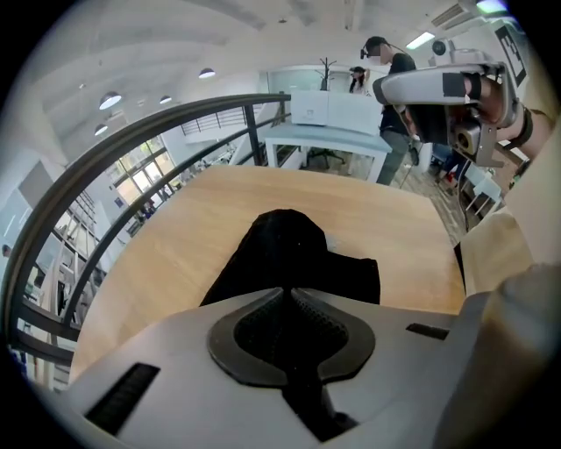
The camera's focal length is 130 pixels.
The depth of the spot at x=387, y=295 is 147 mm.
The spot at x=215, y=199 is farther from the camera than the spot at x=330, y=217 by 66 mm.
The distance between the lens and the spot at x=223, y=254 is 212 mm.
